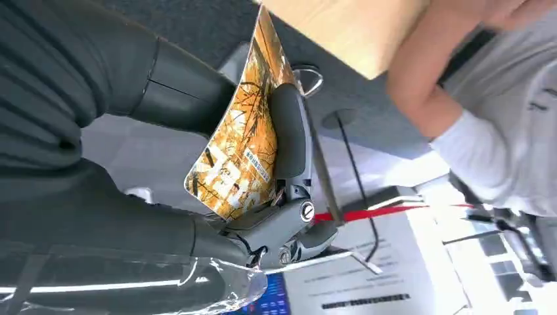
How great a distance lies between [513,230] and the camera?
1568 mm

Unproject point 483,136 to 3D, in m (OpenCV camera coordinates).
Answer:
(0.418, -0.048, 0.577)

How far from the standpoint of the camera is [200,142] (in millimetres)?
2219

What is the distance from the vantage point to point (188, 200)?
3.414 m

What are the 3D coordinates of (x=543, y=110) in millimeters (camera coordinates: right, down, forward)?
(532, -98, 566)

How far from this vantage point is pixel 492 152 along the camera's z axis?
578mm

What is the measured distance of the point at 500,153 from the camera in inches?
22.75

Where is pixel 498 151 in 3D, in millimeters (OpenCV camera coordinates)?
(452, -17, 578)

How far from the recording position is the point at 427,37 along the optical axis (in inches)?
17.90

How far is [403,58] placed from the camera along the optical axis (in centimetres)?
50.0

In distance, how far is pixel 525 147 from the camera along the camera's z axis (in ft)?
1.868

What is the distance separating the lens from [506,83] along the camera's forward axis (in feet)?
2.065
